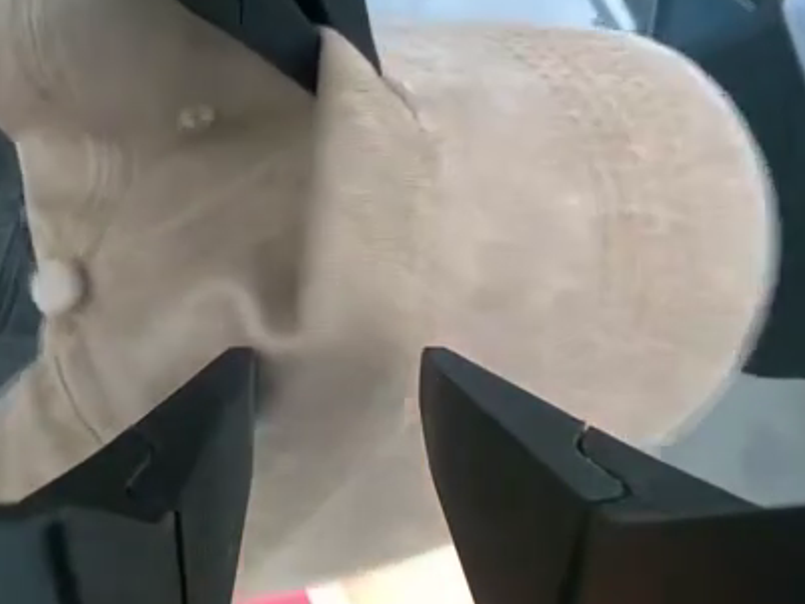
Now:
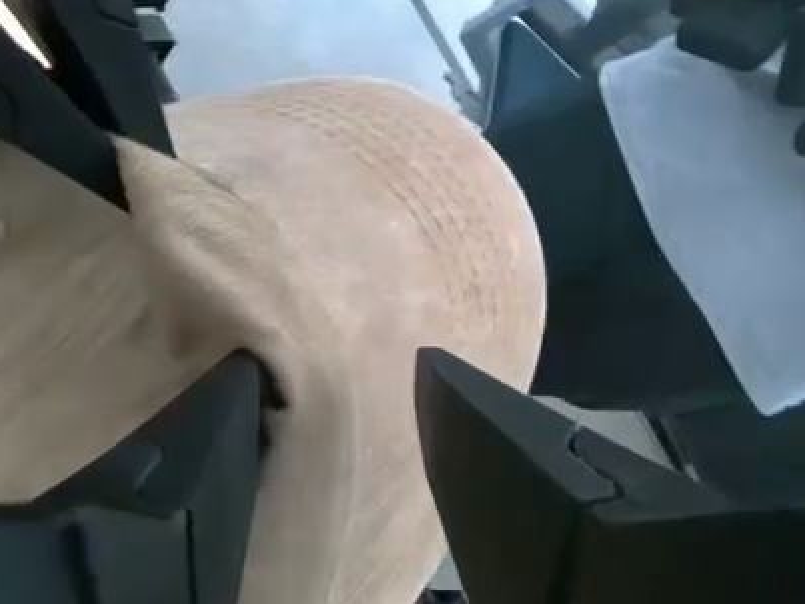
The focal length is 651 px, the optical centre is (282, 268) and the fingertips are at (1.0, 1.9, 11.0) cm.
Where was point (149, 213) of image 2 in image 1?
[327, 105]
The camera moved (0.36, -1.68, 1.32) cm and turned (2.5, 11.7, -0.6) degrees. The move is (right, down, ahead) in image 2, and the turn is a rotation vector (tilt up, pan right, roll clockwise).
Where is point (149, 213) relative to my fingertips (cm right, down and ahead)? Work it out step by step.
In image 1: (327, 105)
Lens distortion: small
With the camera's turn undone = (327, 105) rotated by (-2.5, -11.7, 0.6) degrees = (195, 134)
Disparity in y = 134 − 213 = -79 px
Pixels from centre = 134 − 268 = -134 px
Depth = (focal length × move down − pixels from centre × move ahead) ÷ disparity = (651 × (-1.68) − (-134) × 1.32) ÷ (-79) = (-1093.68 − (-176.88)) ÷ (-79) = -916.8 ÷ (-79) = 11.6 cm
Right of the camera = (x − centre x) × depth ÷ focal length = (149 − 282) × 11.6 ÷ 651 = -2.4 cm
Down from the camera = (y − centre y) × depth ÷ focal length = (213 − 268) × 11.6 ÷ 651 = -1.0 cm
Offset = (right, down, depth) − fingertips = (-2.4, -1.0, 11.6) − (1.0, 1.9, 11.0) = (-3.4, -2.9, 0.6) cm
Is that point where the fingertips would close? no
